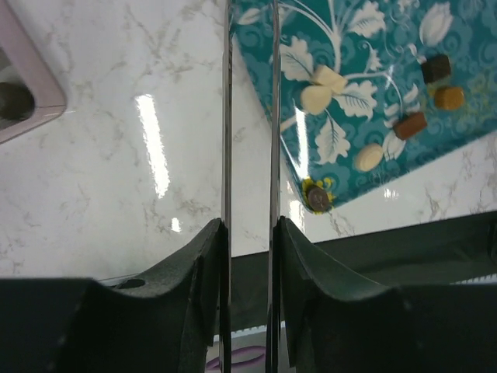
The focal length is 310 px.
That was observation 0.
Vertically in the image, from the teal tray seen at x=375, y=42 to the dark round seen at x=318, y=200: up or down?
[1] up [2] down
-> 2
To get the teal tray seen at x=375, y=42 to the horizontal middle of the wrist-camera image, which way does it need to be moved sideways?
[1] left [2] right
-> 1
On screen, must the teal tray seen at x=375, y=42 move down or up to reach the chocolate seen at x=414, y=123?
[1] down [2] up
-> 1
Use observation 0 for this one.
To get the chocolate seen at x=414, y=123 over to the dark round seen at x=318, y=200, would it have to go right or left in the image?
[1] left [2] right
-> 1
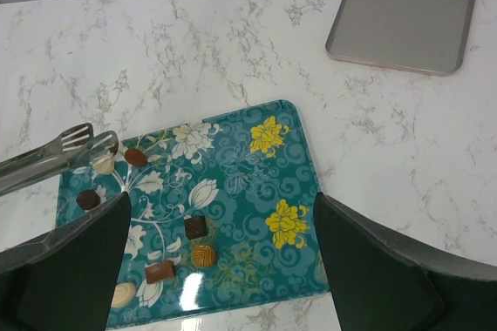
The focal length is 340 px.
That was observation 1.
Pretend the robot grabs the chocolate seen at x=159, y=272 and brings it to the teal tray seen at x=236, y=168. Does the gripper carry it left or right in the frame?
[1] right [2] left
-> 1
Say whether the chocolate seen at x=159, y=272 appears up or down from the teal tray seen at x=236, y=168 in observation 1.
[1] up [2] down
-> 2
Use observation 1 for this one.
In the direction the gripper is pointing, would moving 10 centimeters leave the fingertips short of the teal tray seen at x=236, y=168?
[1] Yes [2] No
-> 1
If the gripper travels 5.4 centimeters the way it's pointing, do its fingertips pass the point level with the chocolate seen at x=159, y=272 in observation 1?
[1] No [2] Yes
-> 1
